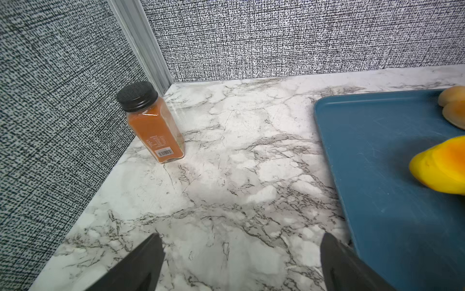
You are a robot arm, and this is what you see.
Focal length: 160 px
To be level with the black lid, the gripper must still advance 13.2 centimeters.
Relative to the end effector, the spice jar falls on the left.
According to the wrist camera, the spice jar sits relative to the claw's center line at 2.4 centimeters up.
Projected onto the approach axis, the distance from the fingertips to the spice jar comes to 13.2 centimeters.
Measured against the claw, the black lid lies left.
